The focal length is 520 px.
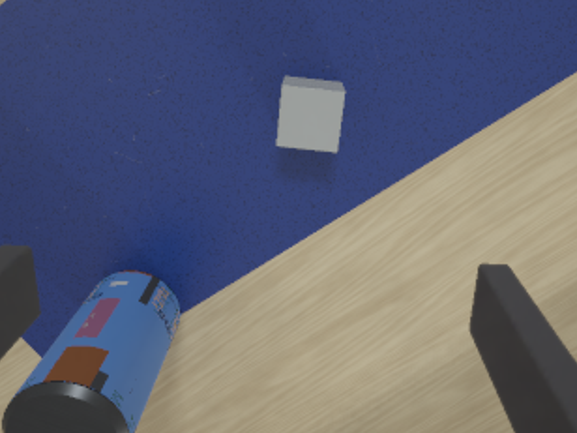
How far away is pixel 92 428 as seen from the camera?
28.7 cm

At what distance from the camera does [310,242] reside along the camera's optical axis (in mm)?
377

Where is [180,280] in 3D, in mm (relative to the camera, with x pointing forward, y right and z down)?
(392, -78, 45)

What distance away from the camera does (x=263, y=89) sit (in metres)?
0.33

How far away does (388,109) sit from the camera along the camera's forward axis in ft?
1.10

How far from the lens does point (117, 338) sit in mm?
320

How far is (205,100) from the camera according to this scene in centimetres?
33.8

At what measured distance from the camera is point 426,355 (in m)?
0.41

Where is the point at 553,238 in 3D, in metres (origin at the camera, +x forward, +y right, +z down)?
(0.368, 0.189, 0.016)

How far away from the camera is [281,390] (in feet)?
1.41
